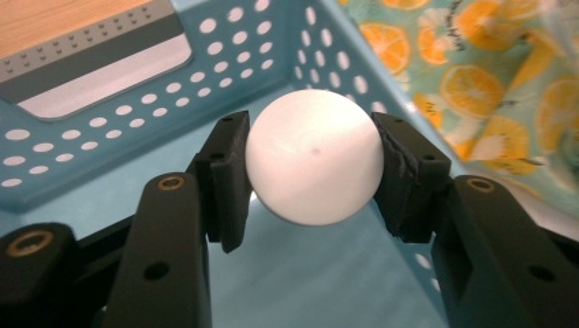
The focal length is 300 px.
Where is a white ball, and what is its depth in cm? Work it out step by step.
Pixel: (314, 153)
Endpoints: (246, 157), (383, 157)
Size in the image = 383 − 246 = 137 px
Physical size ≈ 3.9 cm
Depth = focal length × physical size / size in the image = 300 × 3.9 / 137 = 8.5 cm
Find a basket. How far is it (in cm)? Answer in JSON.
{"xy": [332, 276], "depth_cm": 17.6}
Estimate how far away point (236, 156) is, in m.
0.079
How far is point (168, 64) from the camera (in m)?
0.155
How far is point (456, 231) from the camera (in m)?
0.068
